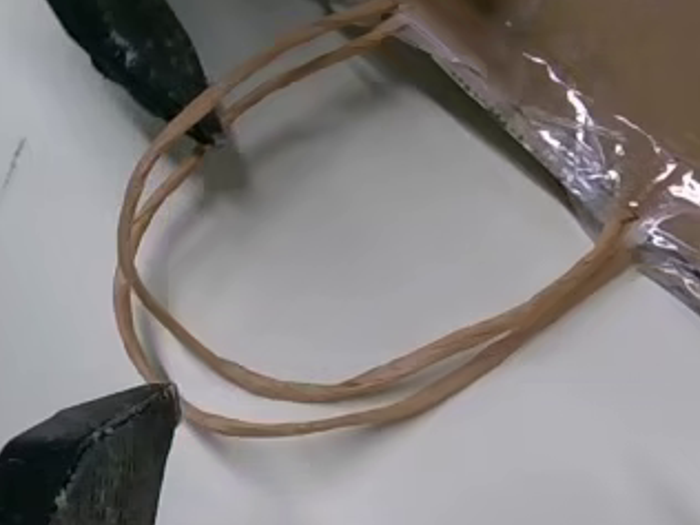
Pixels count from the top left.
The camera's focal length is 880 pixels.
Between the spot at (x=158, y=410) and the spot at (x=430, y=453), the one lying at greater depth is the spot at (x=430, y=453).
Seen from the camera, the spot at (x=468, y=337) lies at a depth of one hundred seventy-nine millimetres.
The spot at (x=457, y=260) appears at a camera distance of one hundred ninety millimetres.
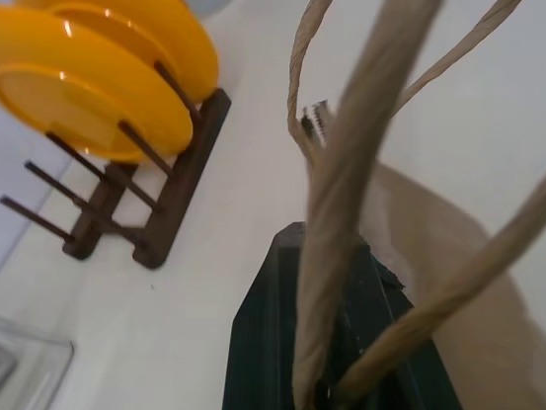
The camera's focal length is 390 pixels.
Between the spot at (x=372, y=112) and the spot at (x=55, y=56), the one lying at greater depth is the spot at (x=55, y=56).
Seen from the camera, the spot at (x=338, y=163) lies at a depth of seventy-two millimetres.
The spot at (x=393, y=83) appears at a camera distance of seventy-one millimetres.
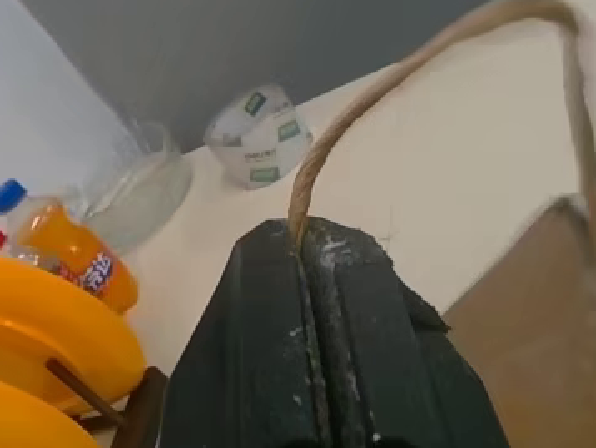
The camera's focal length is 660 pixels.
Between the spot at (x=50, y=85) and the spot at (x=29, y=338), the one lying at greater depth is the spot at (x=50, y=85).
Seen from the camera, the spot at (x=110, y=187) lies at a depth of six hundred ninety-three millimetres.
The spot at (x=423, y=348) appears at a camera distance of sixty-nine millimetres.
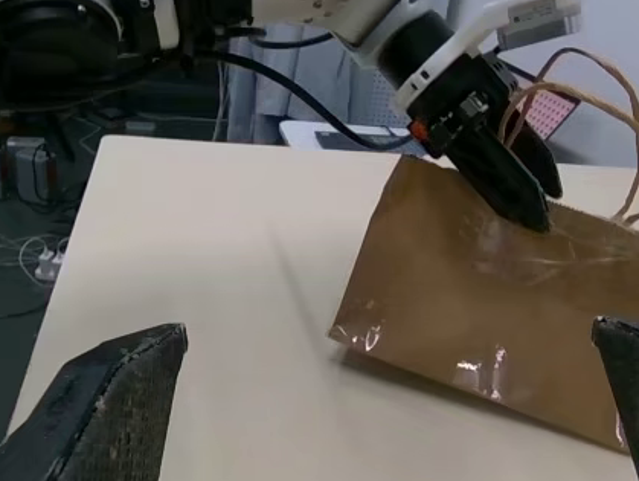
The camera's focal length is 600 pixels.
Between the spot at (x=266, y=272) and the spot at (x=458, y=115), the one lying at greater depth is the spot at (x=266, y=272).
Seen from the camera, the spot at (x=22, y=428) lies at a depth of sixty-six millimetres.
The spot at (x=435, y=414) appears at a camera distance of three hundred forty-four millimetres.
